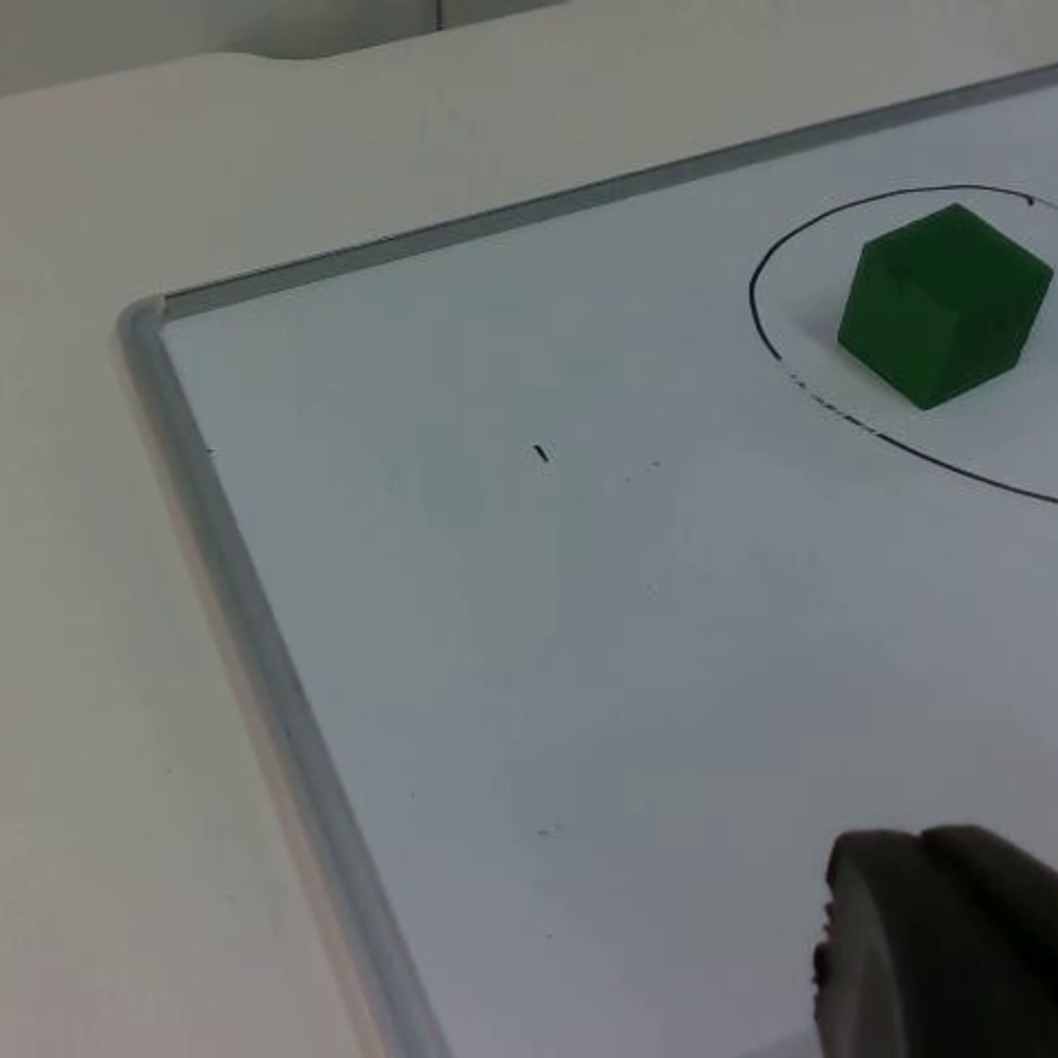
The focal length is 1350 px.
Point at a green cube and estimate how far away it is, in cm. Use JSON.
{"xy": [948, 296], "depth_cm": 49.9}
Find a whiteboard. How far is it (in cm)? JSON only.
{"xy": [627, 605], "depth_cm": 47.6}
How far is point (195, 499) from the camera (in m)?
0.52
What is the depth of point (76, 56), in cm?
71.9
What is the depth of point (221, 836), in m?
0.42
